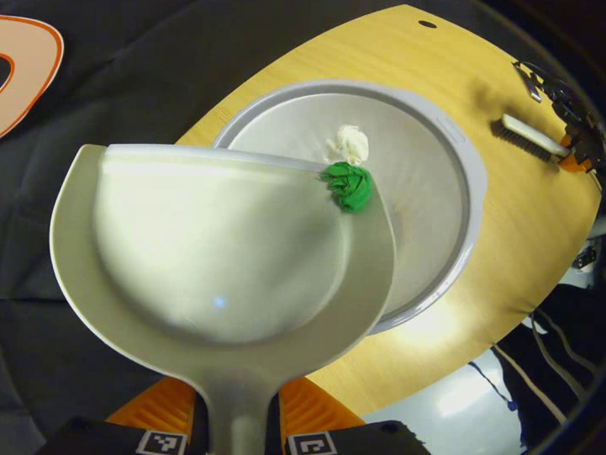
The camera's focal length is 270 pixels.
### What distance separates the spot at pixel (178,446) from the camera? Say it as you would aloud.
Five centimetres

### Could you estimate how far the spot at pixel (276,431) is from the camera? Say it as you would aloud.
Seven centimetres

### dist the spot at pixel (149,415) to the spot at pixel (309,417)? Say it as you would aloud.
Six centimetres

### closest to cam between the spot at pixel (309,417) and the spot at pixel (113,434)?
The spot at pixel (113,434)

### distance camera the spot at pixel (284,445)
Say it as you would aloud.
Six centimetres

